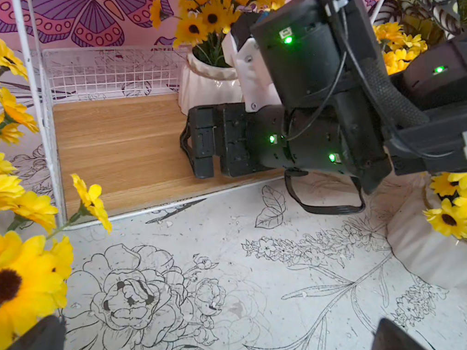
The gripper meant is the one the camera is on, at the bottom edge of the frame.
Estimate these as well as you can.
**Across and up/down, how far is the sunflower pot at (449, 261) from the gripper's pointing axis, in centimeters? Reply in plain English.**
The in-plane displacement from the gripper axis to the sunflower pot at (449, 261) amounts to 22.1 centimeters to the right and 12.8 centimeters down.

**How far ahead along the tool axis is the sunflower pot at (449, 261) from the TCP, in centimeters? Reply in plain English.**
The axial distance from the jaws to the sunflower pot at (449, 261) is 16.0 centimeters.

